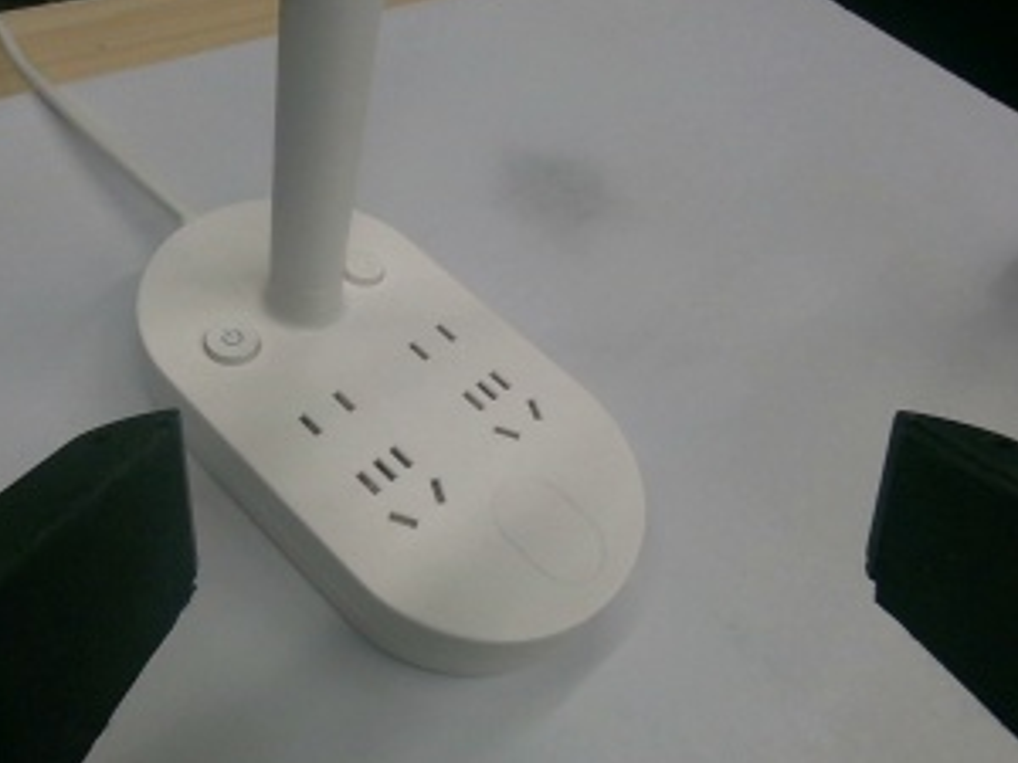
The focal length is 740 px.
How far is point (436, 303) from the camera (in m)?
0.245
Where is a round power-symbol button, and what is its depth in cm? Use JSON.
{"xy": [232, 344], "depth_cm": 21.5}
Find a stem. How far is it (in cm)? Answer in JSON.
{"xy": [320, 150], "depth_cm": 17.7}
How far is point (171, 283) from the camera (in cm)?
22.6
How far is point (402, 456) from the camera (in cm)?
20.8
